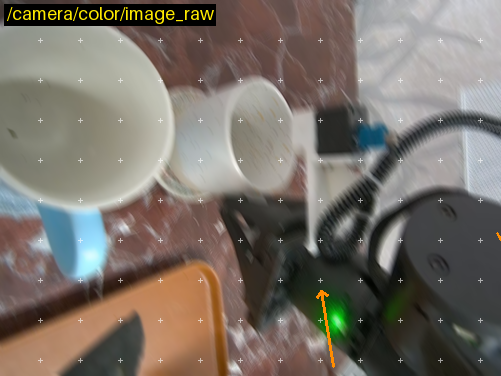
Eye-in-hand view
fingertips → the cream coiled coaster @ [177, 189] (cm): 22
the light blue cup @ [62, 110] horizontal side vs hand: left
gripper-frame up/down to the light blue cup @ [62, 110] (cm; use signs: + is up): 3
